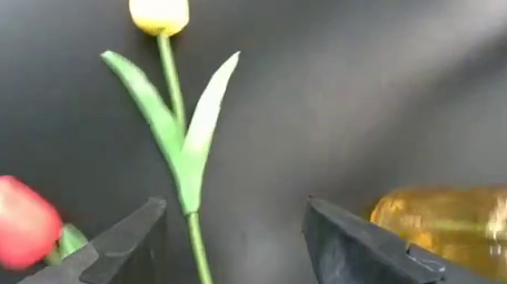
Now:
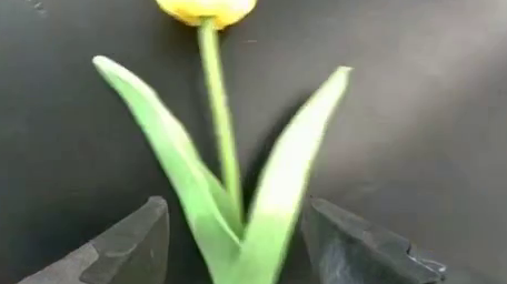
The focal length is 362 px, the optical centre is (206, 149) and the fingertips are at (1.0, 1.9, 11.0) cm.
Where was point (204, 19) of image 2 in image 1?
[159, 30]
